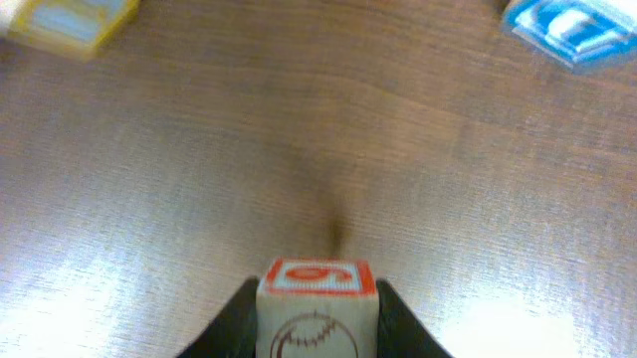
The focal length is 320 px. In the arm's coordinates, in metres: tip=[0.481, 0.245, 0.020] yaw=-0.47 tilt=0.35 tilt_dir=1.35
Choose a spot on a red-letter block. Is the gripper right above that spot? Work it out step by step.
Red-letter block: at (317, 294)
Where the gripper would land: (315, 296)
Error right in the image ~ 0.003 m
Error up in the image ~ 0.010 m
Image right, in the arm's axes = (cos(yaw), sin(yaw)) = (cos(-0.47), sin(-0.47)) = (0.892, -0.453)
Image up, in the arm's axes = (-sin(yaw), cos(yaw)) = (0.453, 0.892)
Move = error right * image right + error up * image up = 0.003 * (0.892, -0.453) + 0.010 * (0.453, 0.892) = (0.007, 0.008) m
New position = tip + move = (0.481, 0.245) + (0.007, 0.008) = (0.488, 0.253) m
Distance to move = sqrt(0.007**2 + 0.008**2) = 0.011 m
Lined up (within 0.02 m)? 0.011 < 0.02, so yes
